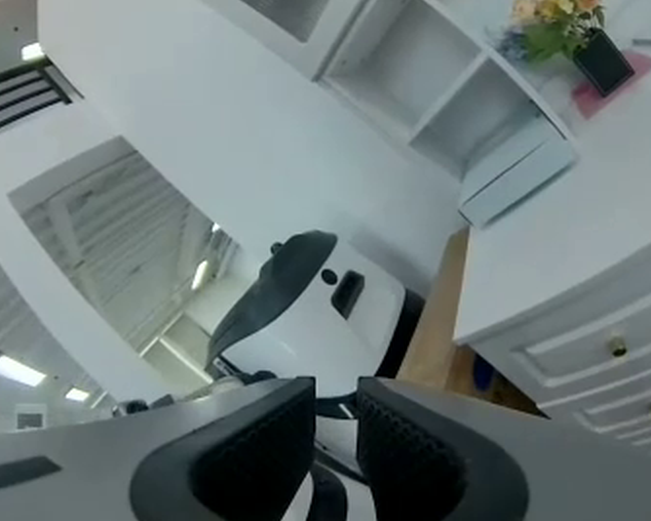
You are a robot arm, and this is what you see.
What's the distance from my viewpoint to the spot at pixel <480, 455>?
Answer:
5.5 centimeters
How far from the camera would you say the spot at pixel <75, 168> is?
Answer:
155.8 centimeters
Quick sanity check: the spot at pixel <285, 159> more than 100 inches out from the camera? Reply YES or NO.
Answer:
NO
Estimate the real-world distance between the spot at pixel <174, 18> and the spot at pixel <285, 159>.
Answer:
82.9 centimeters
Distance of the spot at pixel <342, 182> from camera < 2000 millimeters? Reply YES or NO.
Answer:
YES
